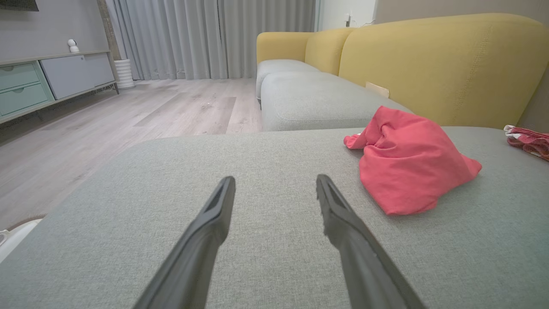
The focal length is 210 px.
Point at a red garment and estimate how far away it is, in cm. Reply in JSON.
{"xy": [414, 166], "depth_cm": 25.5}
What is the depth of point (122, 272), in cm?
20.4
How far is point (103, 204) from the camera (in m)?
0.29
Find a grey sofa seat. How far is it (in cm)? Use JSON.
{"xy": [311, 101], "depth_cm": 81.0}
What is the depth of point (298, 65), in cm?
206.5
